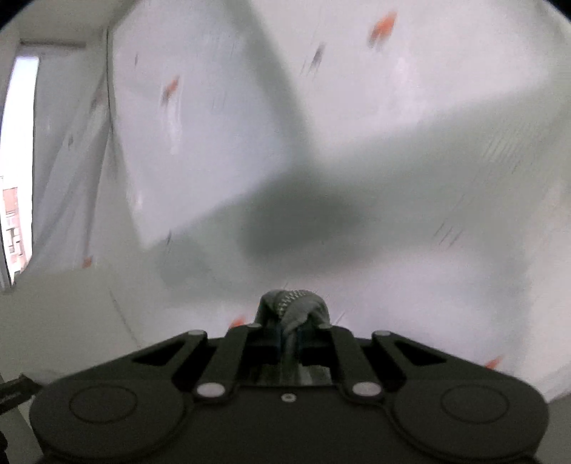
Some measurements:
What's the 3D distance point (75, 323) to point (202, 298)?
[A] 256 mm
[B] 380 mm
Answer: B
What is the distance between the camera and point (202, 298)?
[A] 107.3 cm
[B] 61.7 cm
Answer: B
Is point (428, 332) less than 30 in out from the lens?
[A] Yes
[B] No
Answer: A
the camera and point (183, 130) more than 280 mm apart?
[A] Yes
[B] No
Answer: A
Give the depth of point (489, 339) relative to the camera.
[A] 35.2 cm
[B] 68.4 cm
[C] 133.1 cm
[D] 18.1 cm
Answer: A
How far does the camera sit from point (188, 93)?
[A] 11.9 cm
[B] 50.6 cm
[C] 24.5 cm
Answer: B
